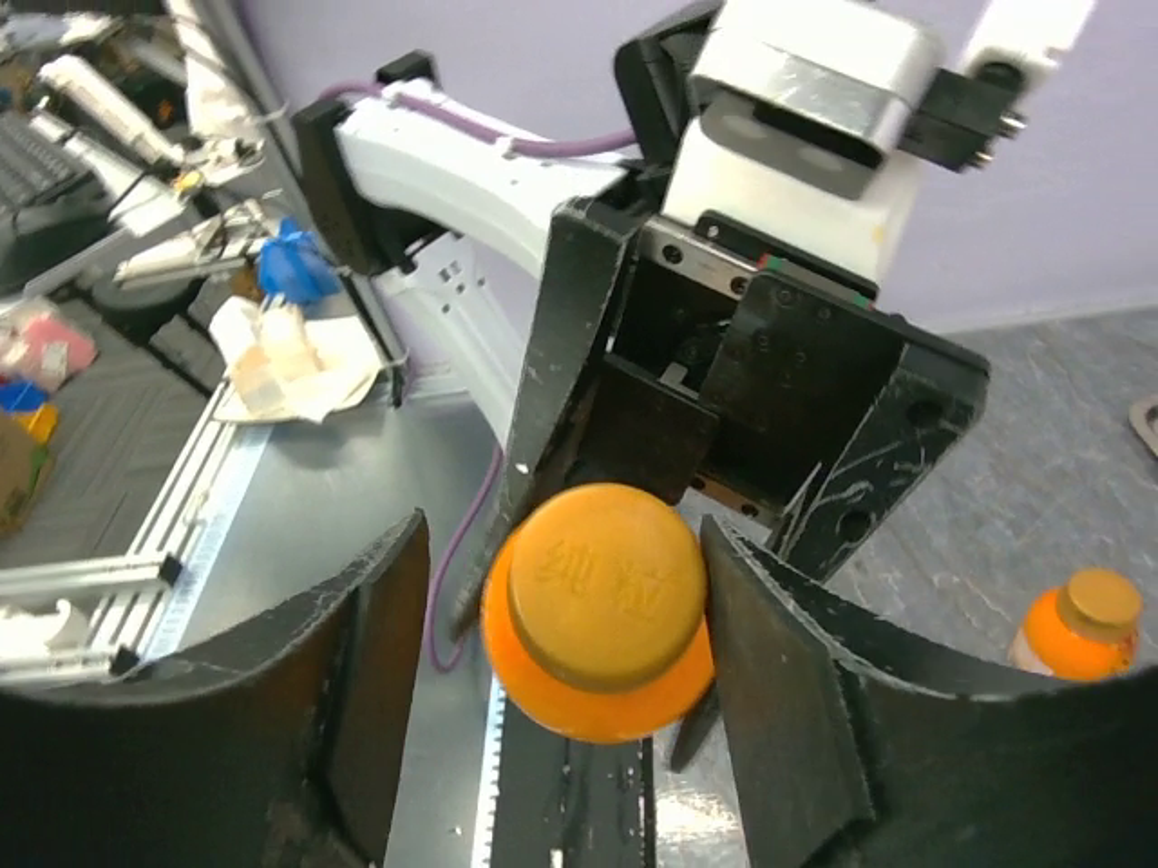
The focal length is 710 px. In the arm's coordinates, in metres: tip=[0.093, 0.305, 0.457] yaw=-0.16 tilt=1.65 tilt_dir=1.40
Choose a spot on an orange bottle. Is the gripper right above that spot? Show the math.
Orange bottle: pixel (597, 588)
Going straight down, the gripper lands at: (566, 534)
Error right in the image ~ 0.007 m
Error up in the image ~ -0.016 m
Image right, in the arm's axes = (cos(yaw), sin(yaw)) = (cos(-0.16), sin(-0.16)) = (0.987, -0.159)
Image up, in the arm's axes = (-sin(yaw), cos(yaw)) = (0.159, 0.987)
Move = error right * image right + error up * image up = 0.007 * (0.987, -0.159) + (-0.016) * (0.159, 0.987) = (0.004, -0.017) m
Target = tip + move = (0.093, 0.305) + (0.004, -0.017) = (0.097, 0.288) m
Distance to move = sqrt(0.004**2 + (-0.017)**2) = 0.017 m
Lined up (within 0.02 m)? 0.017 < 0.02, so yes
